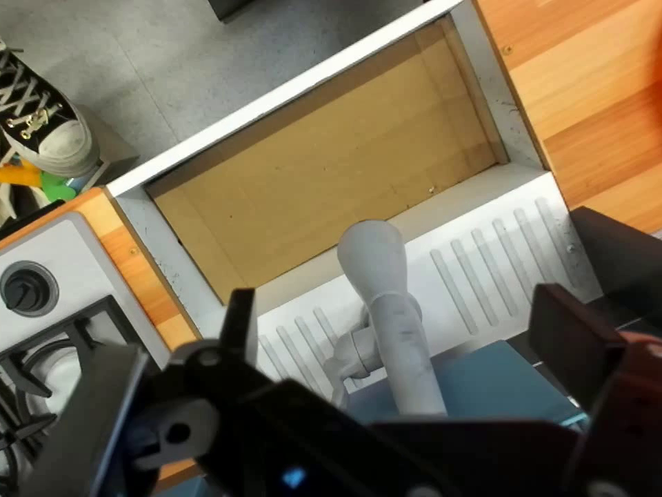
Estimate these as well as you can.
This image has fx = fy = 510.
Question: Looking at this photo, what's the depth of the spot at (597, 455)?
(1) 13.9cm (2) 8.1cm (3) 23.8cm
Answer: 2

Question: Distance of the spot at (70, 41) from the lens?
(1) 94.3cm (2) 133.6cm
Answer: 1

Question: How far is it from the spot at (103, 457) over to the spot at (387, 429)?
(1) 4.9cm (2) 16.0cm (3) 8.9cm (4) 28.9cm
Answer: 1

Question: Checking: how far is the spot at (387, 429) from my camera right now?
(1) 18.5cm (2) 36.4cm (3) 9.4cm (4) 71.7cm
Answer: 3

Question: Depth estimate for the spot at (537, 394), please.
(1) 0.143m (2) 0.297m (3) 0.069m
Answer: 2

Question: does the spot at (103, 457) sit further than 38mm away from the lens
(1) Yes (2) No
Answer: 1

